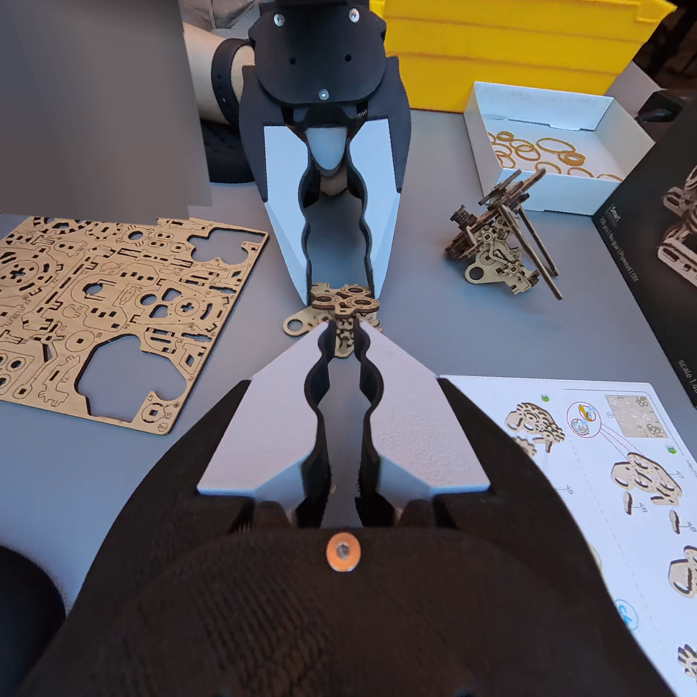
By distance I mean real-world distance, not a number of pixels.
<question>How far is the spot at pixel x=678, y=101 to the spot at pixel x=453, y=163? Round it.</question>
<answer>33 cm.</answer>
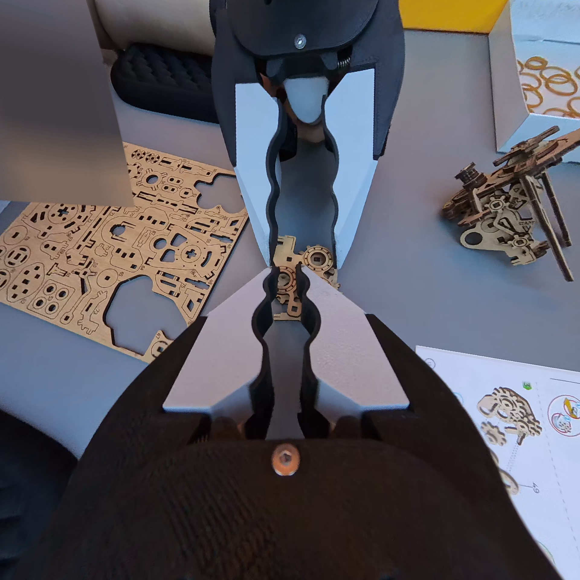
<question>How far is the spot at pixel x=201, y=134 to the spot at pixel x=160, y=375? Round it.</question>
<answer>24 cm.</answer>
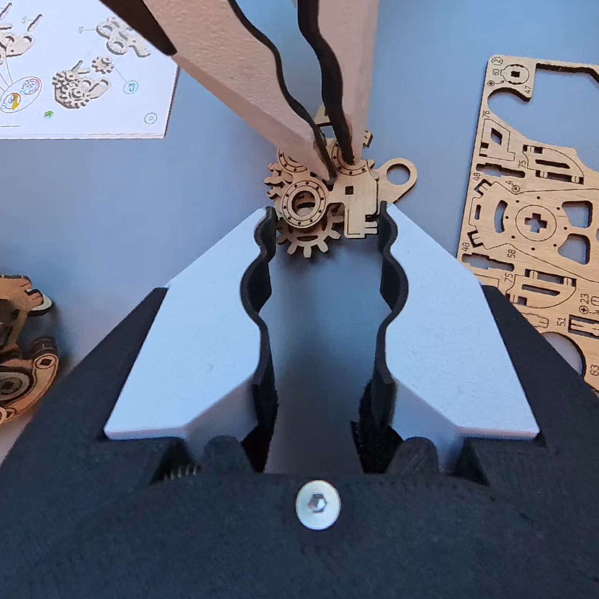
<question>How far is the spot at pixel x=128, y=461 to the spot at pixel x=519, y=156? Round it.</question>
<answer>17 cm.</answer>
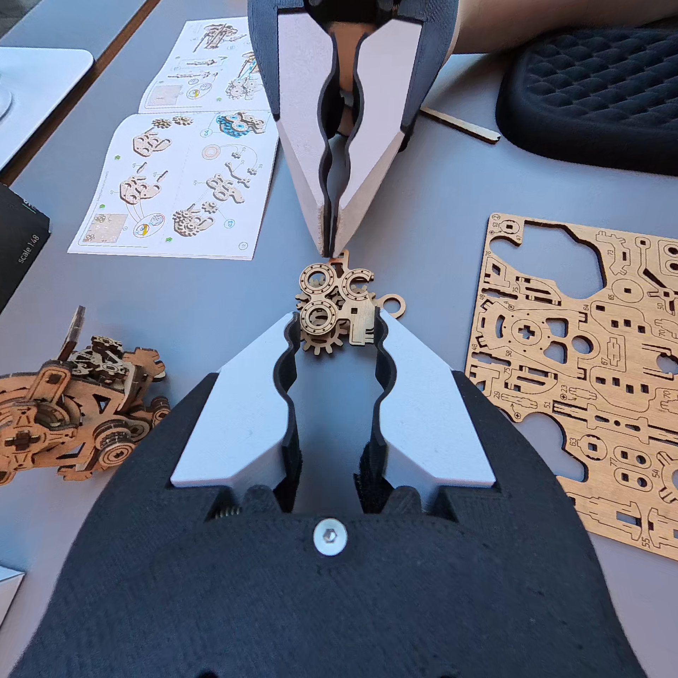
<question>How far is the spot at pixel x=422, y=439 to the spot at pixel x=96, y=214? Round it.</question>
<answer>28 cm.</answer>
